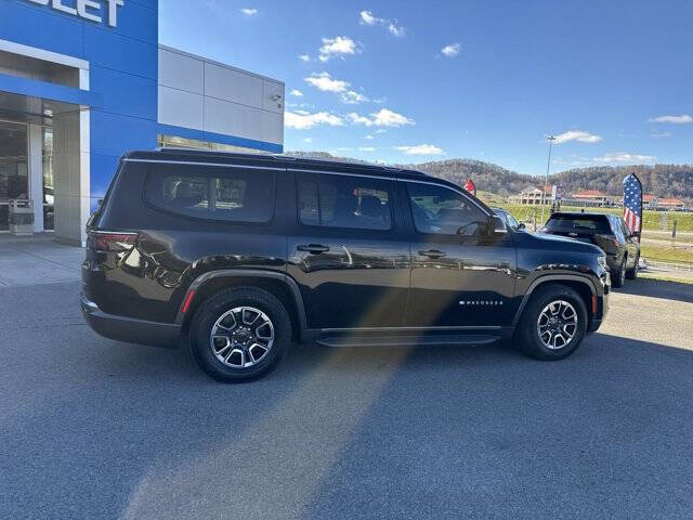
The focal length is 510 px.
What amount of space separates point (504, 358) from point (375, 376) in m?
1.63

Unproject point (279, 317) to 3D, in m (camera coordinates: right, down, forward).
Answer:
(-0.59, 0.51, 4.47)

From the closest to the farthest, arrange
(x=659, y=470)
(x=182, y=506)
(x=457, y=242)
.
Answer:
1. (x=182, y=506)
2. (x=659, y=470)
3. (x=457, y=242)

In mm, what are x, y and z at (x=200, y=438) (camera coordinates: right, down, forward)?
(-992, 1213, 3441)

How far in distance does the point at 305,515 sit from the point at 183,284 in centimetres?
227

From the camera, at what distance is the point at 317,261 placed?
179 inches

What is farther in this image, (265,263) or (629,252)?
(629,252)

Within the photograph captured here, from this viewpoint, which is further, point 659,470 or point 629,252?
point 629,252

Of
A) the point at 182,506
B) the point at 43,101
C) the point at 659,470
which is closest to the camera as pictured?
the point at 182,506

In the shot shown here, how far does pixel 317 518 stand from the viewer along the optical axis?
2.64 m

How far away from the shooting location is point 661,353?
6.01 m

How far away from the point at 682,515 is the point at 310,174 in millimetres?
3625

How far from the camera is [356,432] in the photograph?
361cm

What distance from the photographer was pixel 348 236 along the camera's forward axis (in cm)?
463

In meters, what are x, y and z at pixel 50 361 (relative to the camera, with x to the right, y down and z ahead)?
(-2.83, 0.97, 4.82)

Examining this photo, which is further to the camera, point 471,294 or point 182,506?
point 471,294

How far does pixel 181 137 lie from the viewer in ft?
55.5

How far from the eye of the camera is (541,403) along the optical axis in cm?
428

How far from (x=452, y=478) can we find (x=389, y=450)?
0.48m

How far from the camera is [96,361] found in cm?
488

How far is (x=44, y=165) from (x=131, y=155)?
1346 centimetres

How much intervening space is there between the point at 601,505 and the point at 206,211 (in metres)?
3.55

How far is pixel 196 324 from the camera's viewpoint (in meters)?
4.32
